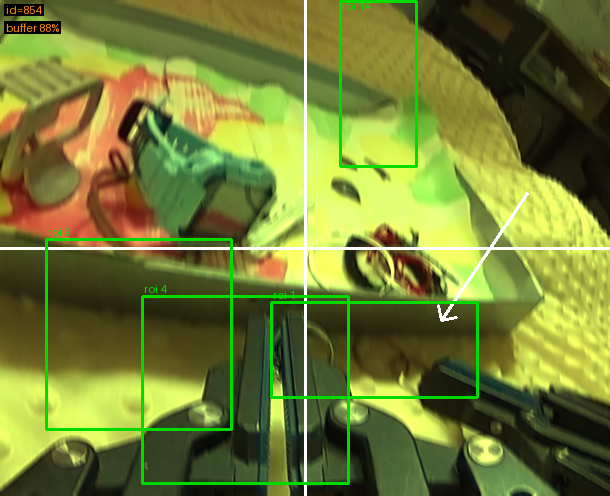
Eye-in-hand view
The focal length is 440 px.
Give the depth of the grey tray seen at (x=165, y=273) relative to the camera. By my estimate, the grey tray seen at (x=165, y=273) is 13.3 cm from the camera.
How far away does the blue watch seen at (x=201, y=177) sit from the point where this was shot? The photo places the blue watch seen at (x=201, y=177) at a depth of 15.5 cm.
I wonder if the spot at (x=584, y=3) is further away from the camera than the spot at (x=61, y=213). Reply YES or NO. YES
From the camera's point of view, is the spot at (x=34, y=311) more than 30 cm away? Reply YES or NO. NO
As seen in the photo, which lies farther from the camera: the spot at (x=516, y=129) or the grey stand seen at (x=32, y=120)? Given the spot at (x=516, y=129) and the grey stand seen at (x=32, y=120), the farther one from the lens is the spot at (x=516, y=129).
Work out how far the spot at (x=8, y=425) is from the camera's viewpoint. In this image, the depth of the spot at (x=8, y=425) is roughly 9.9 cm.
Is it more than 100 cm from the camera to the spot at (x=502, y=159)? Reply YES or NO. NO
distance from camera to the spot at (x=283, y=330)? The distance from the camera to the spot at (x=283, y=330) is 11.5 cm.
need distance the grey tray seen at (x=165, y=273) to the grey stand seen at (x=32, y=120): Measured in 3D, the distance from the grey tray seen at (x=165, y=273) to the grey stand seen at (x=32, y=120) is 7.4 cm.
